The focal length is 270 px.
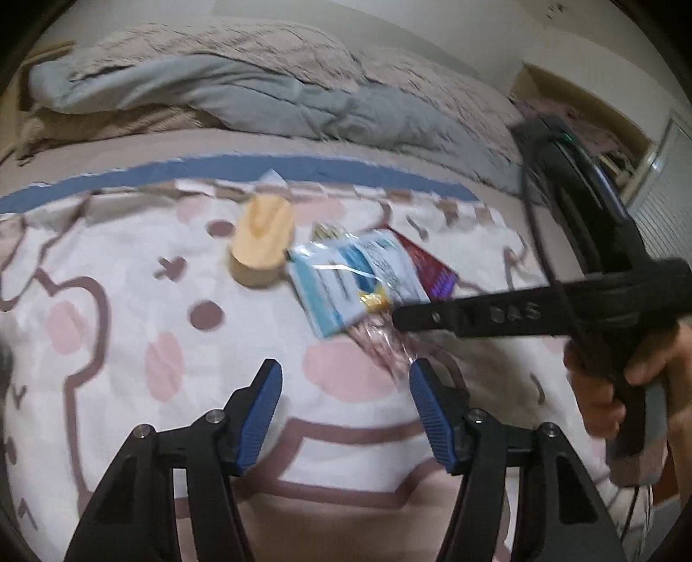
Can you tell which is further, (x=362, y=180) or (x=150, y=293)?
(x=362, y=180)

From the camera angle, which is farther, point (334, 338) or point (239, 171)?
point (239, 171)

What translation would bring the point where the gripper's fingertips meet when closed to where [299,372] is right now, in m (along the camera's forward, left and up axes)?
(0.025, 0.026, -0.012)

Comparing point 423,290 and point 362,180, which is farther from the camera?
point 362,180

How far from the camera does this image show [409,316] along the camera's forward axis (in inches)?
6.19

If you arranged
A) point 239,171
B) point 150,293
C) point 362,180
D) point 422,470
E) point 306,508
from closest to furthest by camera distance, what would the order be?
point 306,508
point 422,470
point 150,293
point 239,171
point 362,180

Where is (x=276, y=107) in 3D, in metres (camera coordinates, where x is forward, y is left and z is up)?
(0.392, 0.123, 0.352)

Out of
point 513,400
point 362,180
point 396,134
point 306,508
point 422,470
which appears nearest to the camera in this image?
point 306,508

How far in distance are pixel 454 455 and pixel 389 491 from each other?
8.8 cm

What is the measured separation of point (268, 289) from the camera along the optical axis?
0.187 m

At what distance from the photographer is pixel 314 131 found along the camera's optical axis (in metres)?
0.443

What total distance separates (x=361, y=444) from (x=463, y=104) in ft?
2.718

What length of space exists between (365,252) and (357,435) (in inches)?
4.99

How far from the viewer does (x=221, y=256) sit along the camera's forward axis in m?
0.189

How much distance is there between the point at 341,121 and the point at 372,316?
0.458m

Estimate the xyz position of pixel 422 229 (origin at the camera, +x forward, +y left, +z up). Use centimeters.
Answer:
(29.2, -9.3, 7.8)

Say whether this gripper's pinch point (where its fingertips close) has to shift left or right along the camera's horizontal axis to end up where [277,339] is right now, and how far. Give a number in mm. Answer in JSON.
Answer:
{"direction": "left", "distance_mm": 42}

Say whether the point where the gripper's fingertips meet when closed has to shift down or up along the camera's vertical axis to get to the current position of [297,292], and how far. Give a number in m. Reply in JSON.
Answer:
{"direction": "up", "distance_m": 0.038}

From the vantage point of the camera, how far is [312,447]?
12.8cm

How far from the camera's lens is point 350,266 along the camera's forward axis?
0.186 meters

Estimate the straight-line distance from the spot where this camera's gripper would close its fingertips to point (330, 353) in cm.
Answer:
4.1

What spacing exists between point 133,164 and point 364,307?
0.374 meters

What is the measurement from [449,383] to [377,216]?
18.1 cm

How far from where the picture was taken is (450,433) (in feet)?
0.222

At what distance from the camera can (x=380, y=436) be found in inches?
5.58

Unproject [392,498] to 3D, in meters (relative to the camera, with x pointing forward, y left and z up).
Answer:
(0.116, -0.028, -0.114)

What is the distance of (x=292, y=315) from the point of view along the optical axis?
0.592ft
